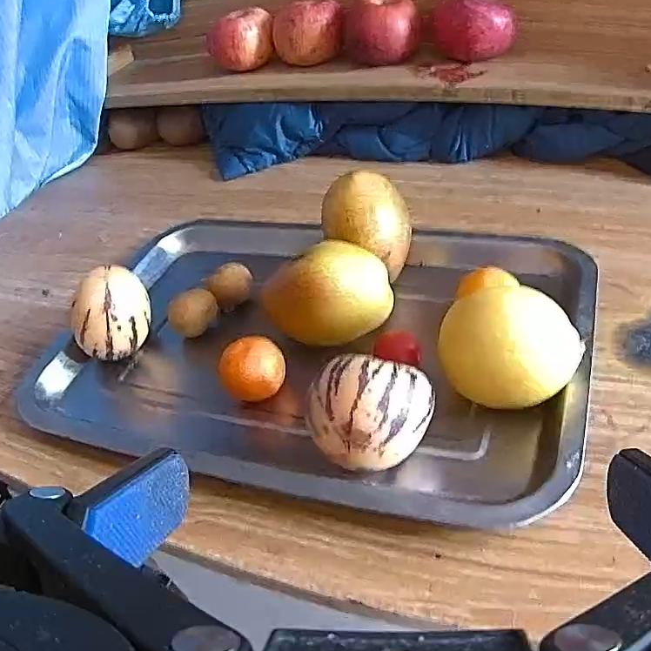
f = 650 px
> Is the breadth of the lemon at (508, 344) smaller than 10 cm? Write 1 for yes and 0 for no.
1
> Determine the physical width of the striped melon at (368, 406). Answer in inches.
2 in.
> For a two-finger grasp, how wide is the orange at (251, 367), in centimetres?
3 cm.
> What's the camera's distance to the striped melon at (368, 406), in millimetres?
252 mm.
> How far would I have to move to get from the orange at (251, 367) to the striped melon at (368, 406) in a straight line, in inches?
3 in.
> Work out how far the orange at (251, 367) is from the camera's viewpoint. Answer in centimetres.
31 cm.
